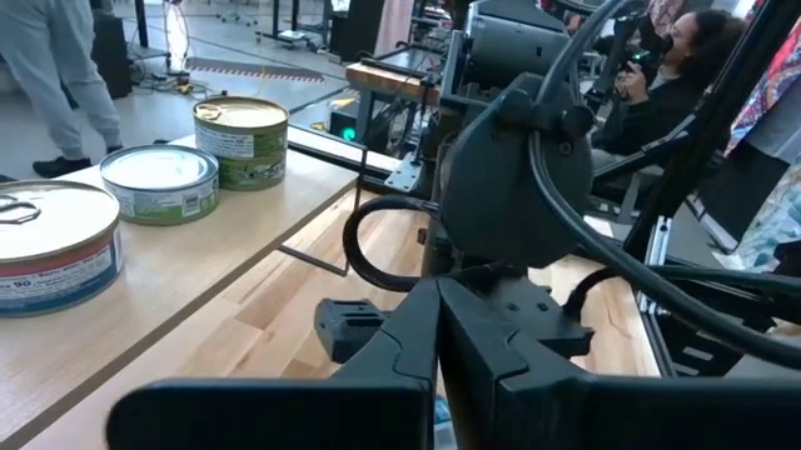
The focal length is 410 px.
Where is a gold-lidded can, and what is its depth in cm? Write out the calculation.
Pixel: (240, 123)
Edges: (197, 143), (287, 143)
Size in pixels = 287 − 197 = 90 px
Real size ≈ 8.2 cm
Distance from the camera = focal length × real size ÷ size in pixels = 410 × 8.2 ÷ 90 = 37.4 cm
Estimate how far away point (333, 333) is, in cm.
21.6
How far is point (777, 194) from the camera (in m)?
2.696
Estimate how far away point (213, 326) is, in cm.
42.9
